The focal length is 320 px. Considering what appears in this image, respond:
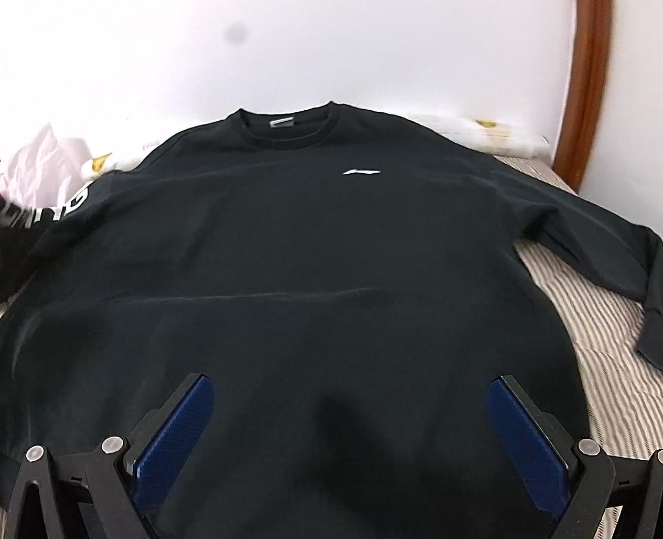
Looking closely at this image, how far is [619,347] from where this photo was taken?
0.189 meters

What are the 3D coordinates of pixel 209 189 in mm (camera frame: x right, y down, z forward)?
(-142, -93, 355)

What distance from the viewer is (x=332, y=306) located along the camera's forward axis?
8.48 inches

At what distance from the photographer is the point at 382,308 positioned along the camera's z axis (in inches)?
8.43

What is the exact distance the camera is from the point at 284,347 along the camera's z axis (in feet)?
0.623

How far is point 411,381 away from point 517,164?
0.430 meters

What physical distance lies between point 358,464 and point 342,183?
0.288 metres

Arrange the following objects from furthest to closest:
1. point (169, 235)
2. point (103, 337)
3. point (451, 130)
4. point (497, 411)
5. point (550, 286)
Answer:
point (451, 130)
point (169, 235)
point (550, 286)
point (103, 337)
point (497, 411)

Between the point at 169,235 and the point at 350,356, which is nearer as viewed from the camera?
the point at 350,356

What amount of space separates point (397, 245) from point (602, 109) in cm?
50.2

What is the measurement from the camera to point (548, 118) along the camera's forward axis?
46.2 cm

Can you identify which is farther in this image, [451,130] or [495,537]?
[451,130]

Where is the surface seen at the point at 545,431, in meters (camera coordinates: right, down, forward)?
(0.059, 0.045, 0.068)

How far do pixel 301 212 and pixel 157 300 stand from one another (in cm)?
15.7

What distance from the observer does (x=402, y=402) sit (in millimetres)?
163

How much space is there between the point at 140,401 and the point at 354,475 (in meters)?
0.136

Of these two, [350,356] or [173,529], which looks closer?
[173,529]

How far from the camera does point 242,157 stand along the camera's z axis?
0.440 meters

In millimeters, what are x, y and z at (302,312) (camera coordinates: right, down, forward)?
(-19, 28, 211)

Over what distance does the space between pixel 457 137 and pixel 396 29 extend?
20.5 centimetres

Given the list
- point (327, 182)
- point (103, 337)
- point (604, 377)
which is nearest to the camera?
point (604, 377)

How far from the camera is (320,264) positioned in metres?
0.259

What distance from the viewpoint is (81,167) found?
533 mm
